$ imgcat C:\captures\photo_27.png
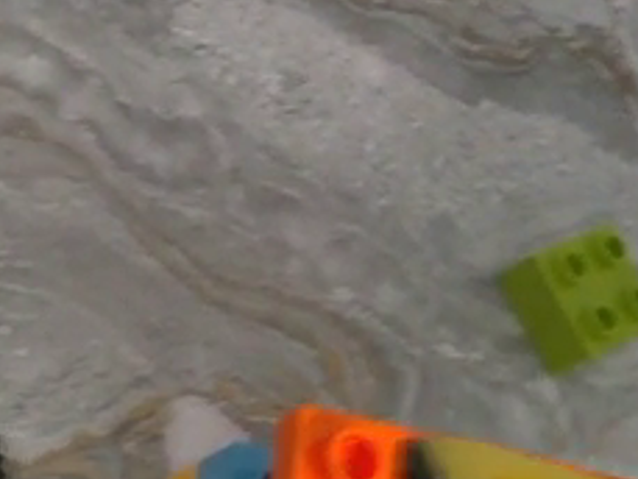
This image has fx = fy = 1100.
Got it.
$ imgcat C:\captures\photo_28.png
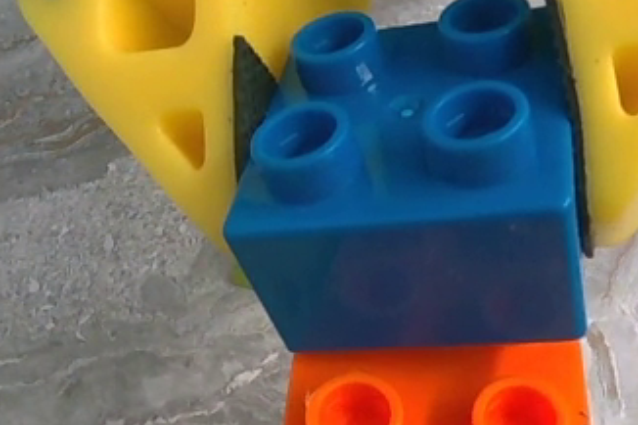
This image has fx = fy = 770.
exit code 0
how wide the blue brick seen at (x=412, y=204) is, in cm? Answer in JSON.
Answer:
{"answer_cm": 3.1}
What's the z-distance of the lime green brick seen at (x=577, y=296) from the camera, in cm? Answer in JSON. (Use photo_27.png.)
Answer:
{"answer_cm": 30.0}
